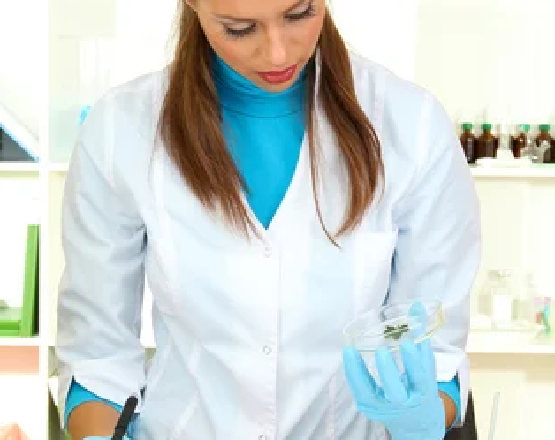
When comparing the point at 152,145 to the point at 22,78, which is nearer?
the point at 152,145

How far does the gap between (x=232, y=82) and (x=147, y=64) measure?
5.80 feet

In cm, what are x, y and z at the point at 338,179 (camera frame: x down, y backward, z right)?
(-5, -189, 8)

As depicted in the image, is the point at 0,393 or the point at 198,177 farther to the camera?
the point at 0,393

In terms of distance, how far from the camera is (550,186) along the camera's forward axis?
3641 millimetres

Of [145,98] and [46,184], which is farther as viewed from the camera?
[46,184]

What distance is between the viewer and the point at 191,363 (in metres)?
1.89

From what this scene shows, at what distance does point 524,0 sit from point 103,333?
6.82ft

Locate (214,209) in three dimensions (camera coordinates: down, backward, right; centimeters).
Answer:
(-1, -186, -8)

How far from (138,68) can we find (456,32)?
83 cm

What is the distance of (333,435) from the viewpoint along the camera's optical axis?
1905mm

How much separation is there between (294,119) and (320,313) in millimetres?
277

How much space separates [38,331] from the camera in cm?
346

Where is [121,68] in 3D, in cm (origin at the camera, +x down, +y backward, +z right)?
(-40, -365, -41)

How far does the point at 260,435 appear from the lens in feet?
6.13

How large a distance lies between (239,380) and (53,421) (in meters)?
1.73

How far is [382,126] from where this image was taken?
1.92 m

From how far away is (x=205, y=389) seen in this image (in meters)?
1.88

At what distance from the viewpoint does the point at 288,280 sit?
6.09 ft

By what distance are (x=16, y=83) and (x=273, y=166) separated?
188 centimetres

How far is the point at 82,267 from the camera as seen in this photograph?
75.4 inches
